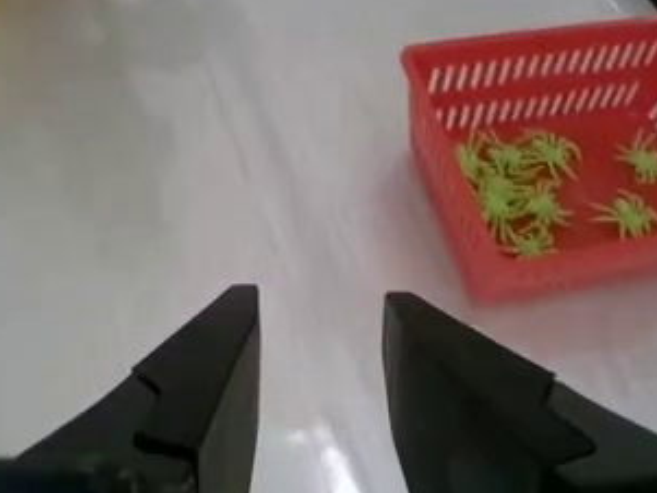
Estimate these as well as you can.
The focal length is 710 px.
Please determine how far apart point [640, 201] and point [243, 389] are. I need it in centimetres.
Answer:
30.4 cm
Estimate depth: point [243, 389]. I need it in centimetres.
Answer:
8.3 cm
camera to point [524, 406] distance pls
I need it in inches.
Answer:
2.8 in
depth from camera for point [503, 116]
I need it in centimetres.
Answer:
35.2 cm
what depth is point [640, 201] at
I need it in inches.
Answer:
13.5 in
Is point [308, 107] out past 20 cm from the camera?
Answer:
yes
